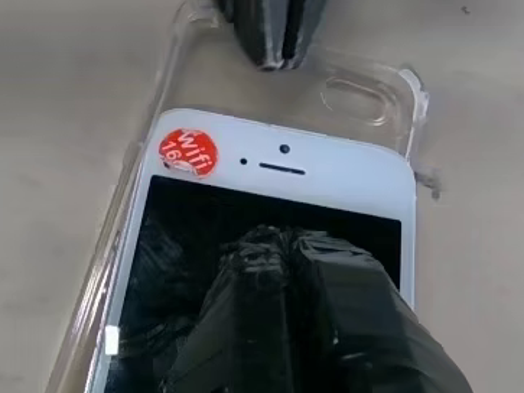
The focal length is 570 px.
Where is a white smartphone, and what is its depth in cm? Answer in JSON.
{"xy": [220, 175], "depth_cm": 11.1}
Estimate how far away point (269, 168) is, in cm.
11.2
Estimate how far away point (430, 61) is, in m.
0.134
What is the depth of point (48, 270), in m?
0.108
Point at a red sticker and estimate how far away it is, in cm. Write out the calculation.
Location: (191, 150)
Edge pixels: (162, 141), (217, 159)
Apparent span = sqrt((217 - 162)**2 + (159 - 141)**2) = 58 px
Actual span ~ 1.1 cm
Distance = focal length * actual span / apparent span = 570 * 1.1 / 58 = 10.8 cm
